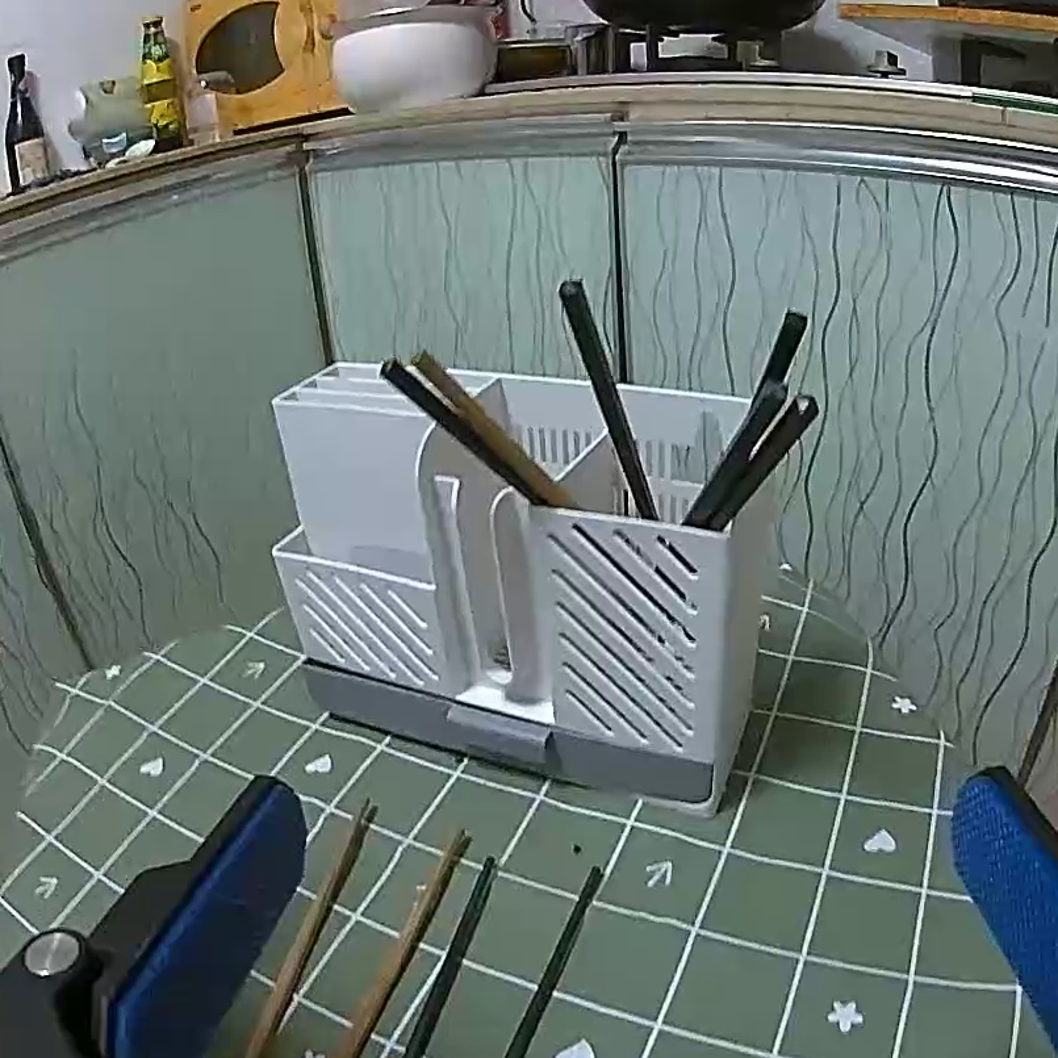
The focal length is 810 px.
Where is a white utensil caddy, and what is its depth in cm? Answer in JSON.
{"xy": [584, 645], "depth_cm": 34.7}
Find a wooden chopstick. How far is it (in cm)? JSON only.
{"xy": [372, 1002], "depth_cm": 29.1}
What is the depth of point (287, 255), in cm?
87.8
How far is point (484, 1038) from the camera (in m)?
0.28
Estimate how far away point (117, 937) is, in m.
0.07
